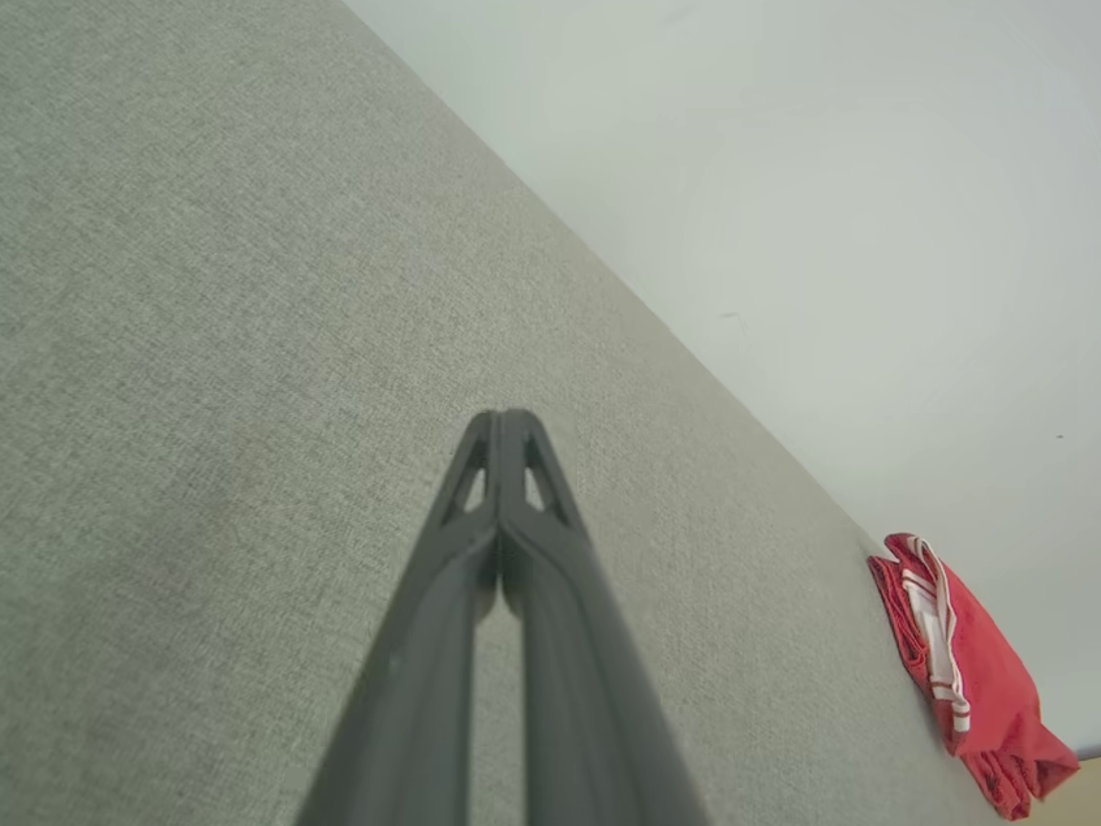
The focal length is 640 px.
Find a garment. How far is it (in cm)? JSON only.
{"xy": [959, 659], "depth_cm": 45.1}
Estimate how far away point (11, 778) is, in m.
0.113
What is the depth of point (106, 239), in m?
0.172
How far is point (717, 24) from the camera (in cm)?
48.8
